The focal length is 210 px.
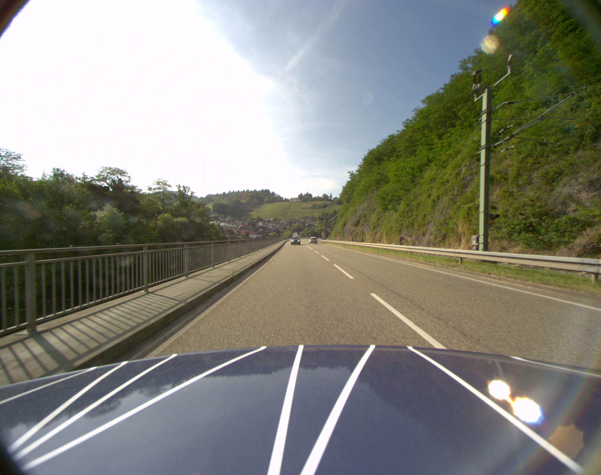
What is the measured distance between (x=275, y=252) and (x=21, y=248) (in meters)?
24.3

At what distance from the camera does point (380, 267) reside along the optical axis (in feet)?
34.7

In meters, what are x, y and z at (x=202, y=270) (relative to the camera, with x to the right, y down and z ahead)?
(-3.97, 1.21, 8.43)

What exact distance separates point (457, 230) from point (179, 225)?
5495cm

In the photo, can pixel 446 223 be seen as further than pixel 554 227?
Yes

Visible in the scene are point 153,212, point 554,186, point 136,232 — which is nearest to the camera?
point 554,186

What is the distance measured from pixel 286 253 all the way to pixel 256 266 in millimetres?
9117

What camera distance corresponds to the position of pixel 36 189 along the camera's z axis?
21.8 m

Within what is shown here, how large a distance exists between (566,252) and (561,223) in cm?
191

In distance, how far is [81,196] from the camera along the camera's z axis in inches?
993

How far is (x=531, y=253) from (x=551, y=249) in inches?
38.6

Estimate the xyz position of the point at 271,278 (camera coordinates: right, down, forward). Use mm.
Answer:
(-1247, 1599, 8787)

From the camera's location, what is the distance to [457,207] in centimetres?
2119

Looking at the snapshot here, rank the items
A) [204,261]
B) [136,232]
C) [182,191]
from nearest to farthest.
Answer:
1. [204,261]
2. [136,232]
3. [182,191]

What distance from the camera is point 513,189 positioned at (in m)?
16.5

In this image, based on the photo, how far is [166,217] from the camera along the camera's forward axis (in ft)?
151

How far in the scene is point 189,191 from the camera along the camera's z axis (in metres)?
68.5

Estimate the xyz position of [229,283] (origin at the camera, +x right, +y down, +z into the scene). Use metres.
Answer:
(-2.43, 1.47, 7.14)

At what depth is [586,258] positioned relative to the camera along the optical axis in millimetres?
11416

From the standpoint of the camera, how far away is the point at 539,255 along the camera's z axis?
44.7 ft

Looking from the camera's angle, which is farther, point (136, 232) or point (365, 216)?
point (365, 216)

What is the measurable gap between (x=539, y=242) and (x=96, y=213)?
4867 cm

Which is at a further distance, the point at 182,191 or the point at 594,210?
the point at 182,191
